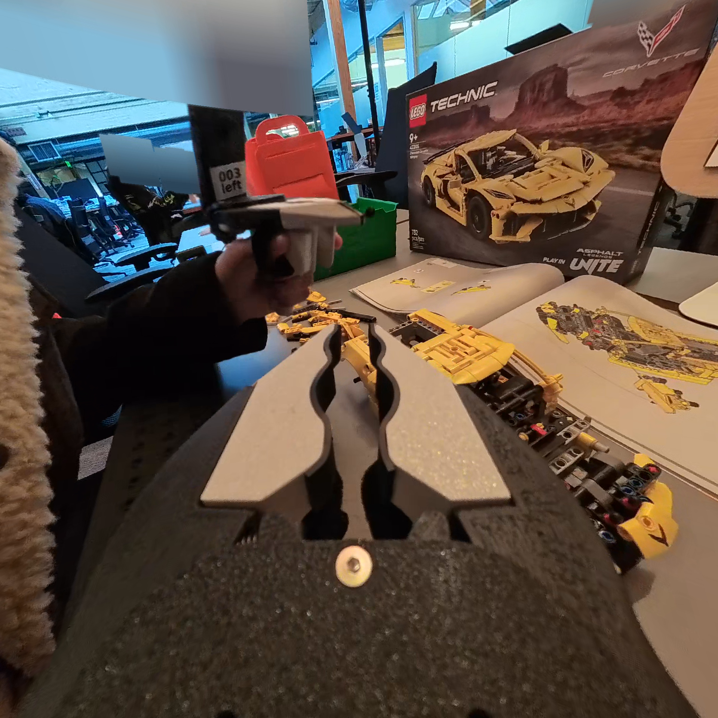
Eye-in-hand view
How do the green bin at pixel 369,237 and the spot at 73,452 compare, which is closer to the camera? The spot at 73,452.
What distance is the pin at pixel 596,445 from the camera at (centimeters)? 19.2 cm.
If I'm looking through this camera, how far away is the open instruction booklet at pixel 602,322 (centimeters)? 30.7 cm.
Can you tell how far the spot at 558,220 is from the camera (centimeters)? 40.8 cm.
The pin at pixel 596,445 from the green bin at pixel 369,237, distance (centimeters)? 52.8 cm.
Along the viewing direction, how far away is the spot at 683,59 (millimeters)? 276 mm.
